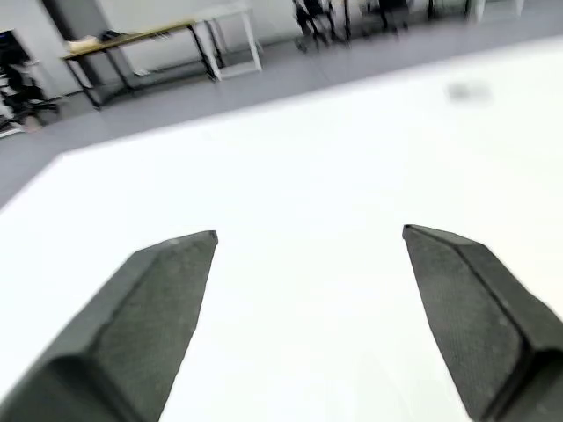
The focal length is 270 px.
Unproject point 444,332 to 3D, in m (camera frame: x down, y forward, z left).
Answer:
(0.030, 0.074, -0.041)

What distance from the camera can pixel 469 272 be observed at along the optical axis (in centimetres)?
6.3

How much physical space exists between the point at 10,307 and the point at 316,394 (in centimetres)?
32.8

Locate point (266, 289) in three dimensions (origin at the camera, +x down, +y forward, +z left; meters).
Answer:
(0.058, 0.238, 0.026)

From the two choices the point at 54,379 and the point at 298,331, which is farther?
the point at 298,331

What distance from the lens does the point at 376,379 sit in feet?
0.561

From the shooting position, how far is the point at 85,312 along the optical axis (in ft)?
0.169

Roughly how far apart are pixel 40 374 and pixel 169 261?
0.109 feet

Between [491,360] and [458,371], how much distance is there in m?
0.014

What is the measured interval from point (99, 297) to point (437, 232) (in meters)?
0.090

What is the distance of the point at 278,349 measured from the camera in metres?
0.196

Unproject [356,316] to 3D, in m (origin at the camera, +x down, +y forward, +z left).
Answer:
(0.071, 0.206, -0.047)

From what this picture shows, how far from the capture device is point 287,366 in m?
0.187

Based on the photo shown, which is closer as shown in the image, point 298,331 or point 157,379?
point 157,379

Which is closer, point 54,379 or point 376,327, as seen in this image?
point 54,379

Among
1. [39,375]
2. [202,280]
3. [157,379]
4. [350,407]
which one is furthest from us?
[350,407]

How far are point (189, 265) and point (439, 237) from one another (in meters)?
0.074

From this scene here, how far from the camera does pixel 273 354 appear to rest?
194mm

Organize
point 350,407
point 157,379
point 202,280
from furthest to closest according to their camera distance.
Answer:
point 350,407 → point 202,280 → point 157,379

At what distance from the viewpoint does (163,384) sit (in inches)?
2.54

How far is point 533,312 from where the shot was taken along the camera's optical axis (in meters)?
0.052

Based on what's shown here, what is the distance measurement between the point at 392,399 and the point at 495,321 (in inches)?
5.38

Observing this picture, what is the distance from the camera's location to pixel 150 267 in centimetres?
6.3
